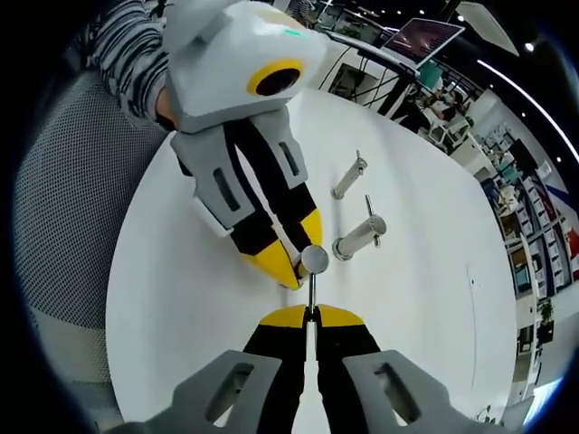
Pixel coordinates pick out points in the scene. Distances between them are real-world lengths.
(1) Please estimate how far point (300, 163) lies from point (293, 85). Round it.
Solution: I get 6 centimetres.
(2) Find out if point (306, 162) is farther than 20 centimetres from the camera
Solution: yep
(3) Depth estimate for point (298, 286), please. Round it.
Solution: 14 centimetres from the camera.
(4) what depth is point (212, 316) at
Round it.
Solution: Maybe 14 centimetres.
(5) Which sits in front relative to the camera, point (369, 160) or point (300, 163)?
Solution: Pretty sure it's point (300, 163).
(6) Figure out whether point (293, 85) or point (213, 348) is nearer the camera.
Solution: Point (293, 85).
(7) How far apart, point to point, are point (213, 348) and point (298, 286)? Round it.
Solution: 10 centimetres or so.
